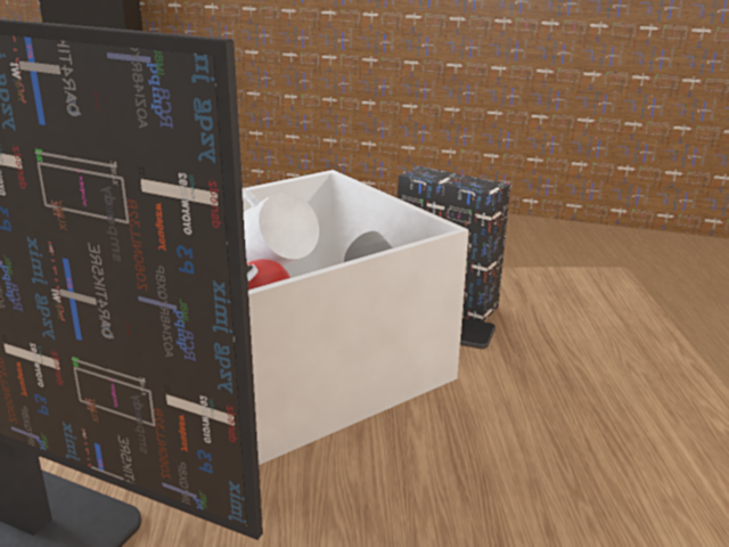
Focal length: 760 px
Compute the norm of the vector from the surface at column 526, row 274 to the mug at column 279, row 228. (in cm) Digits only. 59.2
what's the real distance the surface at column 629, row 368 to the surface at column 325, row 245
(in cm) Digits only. 48.9
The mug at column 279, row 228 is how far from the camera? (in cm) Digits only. 91.4
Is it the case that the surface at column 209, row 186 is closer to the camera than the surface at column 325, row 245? Yes
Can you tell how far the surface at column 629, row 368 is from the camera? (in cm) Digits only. 107.0
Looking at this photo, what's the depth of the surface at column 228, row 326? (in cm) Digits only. 51.4
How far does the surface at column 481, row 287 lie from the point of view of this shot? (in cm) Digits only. 116.4
